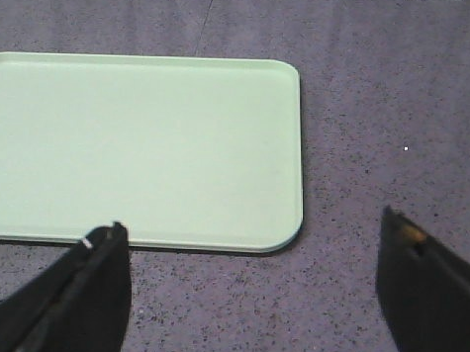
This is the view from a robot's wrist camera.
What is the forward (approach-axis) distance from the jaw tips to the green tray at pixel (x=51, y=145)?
about 32.4 cm
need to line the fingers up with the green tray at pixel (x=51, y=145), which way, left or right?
left
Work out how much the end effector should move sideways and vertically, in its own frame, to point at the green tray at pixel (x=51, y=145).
left 18.3 cm, down 11.0 cm
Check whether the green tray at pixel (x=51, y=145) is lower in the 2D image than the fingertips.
no
